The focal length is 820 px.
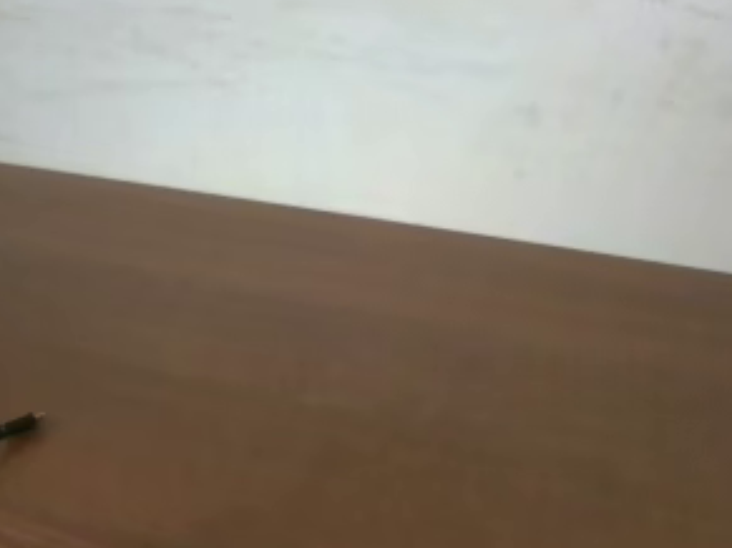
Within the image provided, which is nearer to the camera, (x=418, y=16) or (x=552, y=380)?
(x=552, y=380)

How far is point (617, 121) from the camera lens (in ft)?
1.883

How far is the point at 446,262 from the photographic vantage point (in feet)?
1.933

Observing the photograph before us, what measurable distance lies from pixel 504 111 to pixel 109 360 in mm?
325

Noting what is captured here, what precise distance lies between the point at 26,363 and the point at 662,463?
1.121ft

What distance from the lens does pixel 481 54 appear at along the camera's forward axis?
0.582m

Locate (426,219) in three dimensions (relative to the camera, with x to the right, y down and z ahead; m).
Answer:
(0.047, -0.042, 0.645)

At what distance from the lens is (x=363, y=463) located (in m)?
0.384

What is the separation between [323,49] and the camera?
2.010 feet

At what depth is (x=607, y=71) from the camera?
563mm

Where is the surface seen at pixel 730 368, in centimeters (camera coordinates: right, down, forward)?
(21.2, 5.5, 47.8)

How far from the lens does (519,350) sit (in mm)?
485

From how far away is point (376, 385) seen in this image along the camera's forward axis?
445 millimetres

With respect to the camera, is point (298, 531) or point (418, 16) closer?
point (298, 531)

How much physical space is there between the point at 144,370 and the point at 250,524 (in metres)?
0.137

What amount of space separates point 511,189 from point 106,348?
12.44 inches

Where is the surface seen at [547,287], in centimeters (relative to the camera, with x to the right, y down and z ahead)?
(12.4, 1.0, 56.2)

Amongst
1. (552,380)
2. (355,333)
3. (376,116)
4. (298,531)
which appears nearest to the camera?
(298,531)

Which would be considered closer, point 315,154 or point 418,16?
point 418,16

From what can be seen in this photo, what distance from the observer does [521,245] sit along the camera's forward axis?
622mm

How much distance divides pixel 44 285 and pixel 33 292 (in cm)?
1.3

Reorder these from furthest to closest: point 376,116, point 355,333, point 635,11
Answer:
point 376,116, point 635,11, point 355,333

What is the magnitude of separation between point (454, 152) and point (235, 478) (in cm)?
33.2
